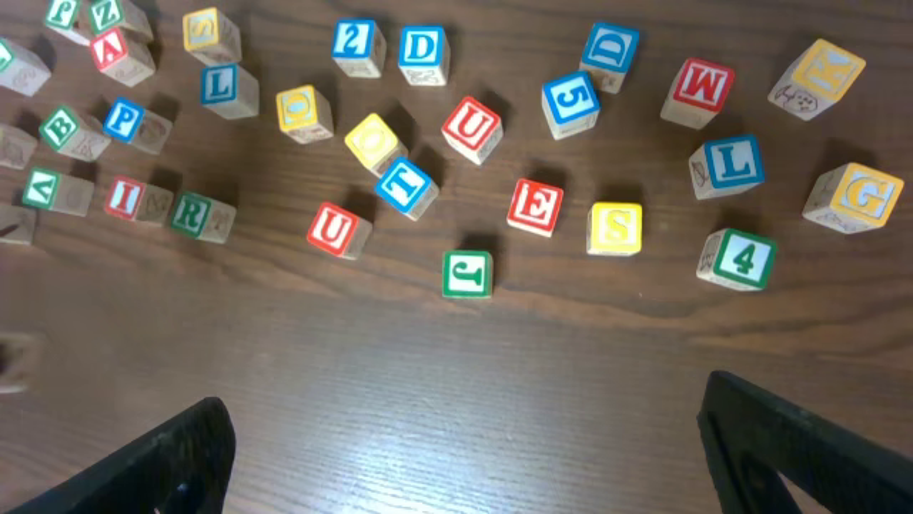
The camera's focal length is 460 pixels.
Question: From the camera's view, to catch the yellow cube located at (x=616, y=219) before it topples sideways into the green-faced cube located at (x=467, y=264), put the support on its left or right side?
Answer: left

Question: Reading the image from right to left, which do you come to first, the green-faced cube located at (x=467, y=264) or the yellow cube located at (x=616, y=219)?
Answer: the yellow cube

